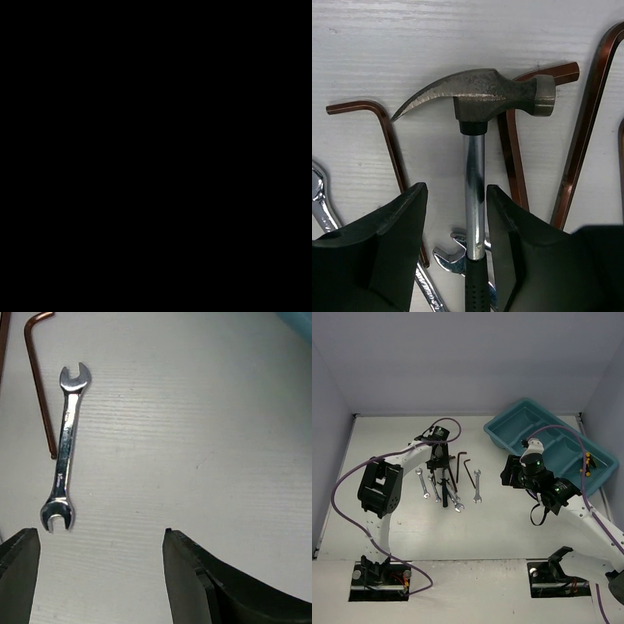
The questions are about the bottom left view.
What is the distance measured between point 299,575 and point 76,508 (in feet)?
0.62

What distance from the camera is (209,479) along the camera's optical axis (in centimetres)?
32.1

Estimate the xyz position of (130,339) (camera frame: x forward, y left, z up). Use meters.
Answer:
(0.346, 0.023, 0.115)

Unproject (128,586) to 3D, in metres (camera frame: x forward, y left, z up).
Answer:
(0.321, 0.023, -0.101)

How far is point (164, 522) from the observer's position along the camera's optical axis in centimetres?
32.3

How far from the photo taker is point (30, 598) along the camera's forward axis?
0.13m

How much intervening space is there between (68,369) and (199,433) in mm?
136

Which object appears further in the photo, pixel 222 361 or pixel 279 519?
pixel 222 361

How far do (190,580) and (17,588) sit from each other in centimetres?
5.1

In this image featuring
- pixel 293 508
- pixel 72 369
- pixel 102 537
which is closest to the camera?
pixel 293 508

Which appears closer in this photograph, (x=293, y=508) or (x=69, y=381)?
(x=293, y=508)

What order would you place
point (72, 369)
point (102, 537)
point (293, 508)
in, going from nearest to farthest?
1. point (293, 508)
2. point (102, 537)
3. point (72, 369)

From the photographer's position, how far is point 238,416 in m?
0.32

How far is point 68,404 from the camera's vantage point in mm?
347

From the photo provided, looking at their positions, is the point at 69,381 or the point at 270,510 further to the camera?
the point at 69,381

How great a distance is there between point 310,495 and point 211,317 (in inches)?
6.57

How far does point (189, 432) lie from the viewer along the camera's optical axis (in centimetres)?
32.8

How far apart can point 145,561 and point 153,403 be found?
136 mm

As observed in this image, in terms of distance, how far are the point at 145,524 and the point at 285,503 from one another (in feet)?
0.36

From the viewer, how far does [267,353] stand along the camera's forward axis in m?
0.33

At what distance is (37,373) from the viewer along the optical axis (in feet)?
1.17

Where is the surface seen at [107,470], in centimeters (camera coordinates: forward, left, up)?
(33.6, 4.3, -0.3)

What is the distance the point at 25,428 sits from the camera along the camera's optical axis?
354 millimetres
